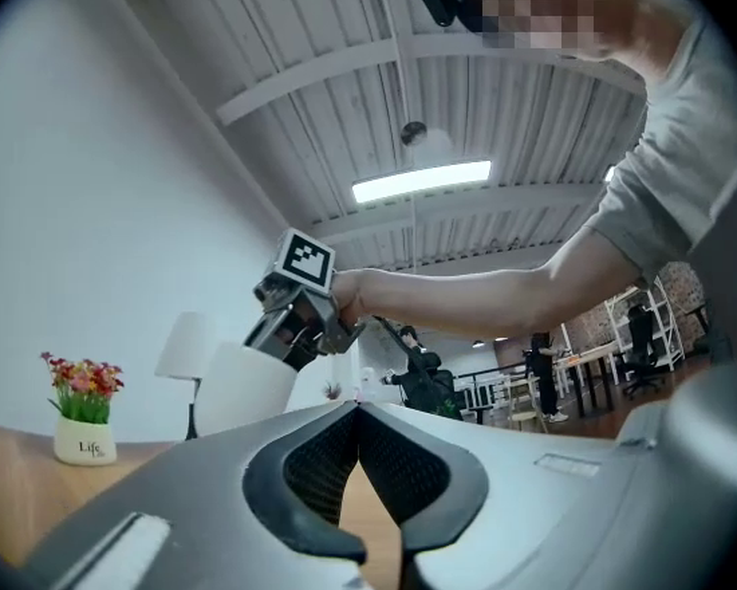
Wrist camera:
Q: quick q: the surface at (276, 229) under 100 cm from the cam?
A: Nope.
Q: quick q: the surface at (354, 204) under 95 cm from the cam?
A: Nope.
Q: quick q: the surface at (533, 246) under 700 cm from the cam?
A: Yep.
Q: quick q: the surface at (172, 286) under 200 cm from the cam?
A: Yep.
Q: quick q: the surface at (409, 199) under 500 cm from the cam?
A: Yep.
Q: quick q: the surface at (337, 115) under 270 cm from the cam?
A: Yep.
